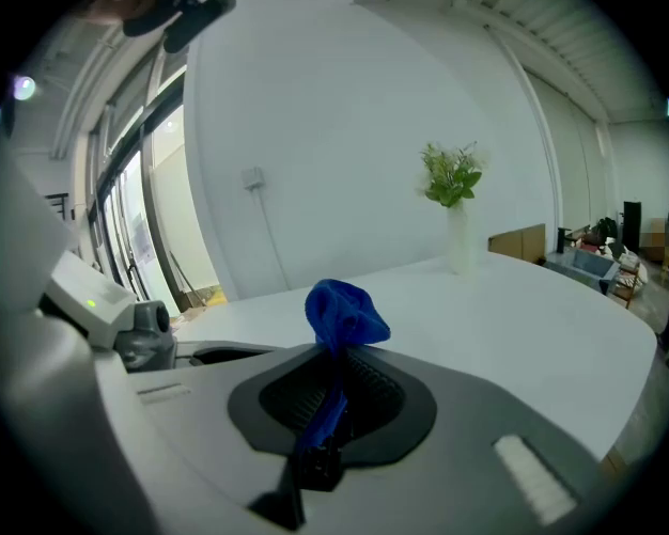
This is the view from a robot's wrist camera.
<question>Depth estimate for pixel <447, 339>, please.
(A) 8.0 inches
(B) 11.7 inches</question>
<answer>(A)</answer>
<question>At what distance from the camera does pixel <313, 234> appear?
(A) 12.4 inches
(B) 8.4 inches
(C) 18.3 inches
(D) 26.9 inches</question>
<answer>(D)</answer>
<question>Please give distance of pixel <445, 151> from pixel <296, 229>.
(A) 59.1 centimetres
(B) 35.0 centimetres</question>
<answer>(A)</answer>
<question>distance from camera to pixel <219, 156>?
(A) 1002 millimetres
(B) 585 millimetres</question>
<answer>(B)</answer>
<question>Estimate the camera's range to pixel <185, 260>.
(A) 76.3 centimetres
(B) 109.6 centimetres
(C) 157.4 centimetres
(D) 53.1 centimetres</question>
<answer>(B)</answer>
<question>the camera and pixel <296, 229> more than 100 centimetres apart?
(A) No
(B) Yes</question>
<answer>(A)</answer>
